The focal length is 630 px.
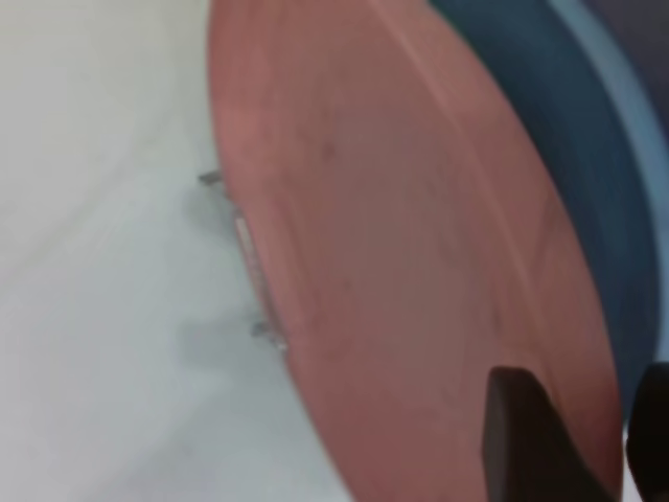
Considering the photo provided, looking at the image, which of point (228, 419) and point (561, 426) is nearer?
point (561, 426)

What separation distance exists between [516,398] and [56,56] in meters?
0.295

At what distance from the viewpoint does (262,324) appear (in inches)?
13.91

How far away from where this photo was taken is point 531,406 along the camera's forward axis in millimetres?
106

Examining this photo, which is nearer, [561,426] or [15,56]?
[561,426]

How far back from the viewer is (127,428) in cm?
34.0

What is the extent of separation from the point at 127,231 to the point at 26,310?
63 millimetres

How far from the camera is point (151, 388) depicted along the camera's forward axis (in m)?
0.341

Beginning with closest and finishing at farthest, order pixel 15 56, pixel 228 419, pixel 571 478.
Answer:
pixel 571 478
pixel 15 56
pixel 228 419

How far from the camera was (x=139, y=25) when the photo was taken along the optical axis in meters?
0.327

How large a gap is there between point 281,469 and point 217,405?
0.053 meters

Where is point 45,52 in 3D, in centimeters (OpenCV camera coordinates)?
(-14.0, -10.1, 31.7)

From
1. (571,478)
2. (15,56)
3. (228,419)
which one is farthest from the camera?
(228,419)

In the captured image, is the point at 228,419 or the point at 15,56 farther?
the point at 228,419

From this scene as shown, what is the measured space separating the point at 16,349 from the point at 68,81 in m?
0.138

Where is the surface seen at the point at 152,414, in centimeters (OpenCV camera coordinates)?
(-9.5, 8.5, 34.3)

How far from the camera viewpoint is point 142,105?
330 millimetres

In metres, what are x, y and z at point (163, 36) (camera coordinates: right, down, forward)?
(-0.085, -0.114, 0.330)

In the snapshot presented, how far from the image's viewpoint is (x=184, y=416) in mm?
347

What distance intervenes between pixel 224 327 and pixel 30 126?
0.463 feet

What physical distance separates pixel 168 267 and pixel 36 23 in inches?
5.36

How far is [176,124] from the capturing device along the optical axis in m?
0.335

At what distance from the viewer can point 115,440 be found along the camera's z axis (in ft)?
1.112
